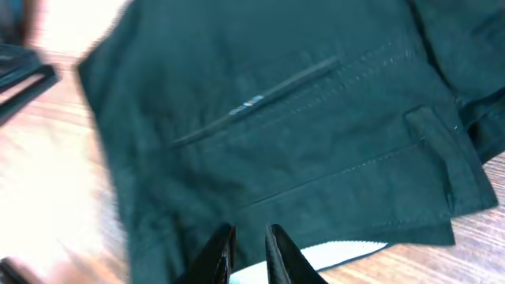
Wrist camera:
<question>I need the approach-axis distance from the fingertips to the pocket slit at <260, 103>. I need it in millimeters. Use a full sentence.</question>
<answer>Along where the gripper points, the separation between its tips and the pocket slit at <260, 103> is 108 mm.</answer>
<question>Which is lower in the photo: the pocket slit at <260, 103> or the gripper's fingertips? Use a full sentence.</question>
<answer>The gripper's fingertips are lower in the photo.</answer>
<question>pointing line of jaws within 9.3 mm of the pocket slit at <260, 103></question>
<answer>no</answer>
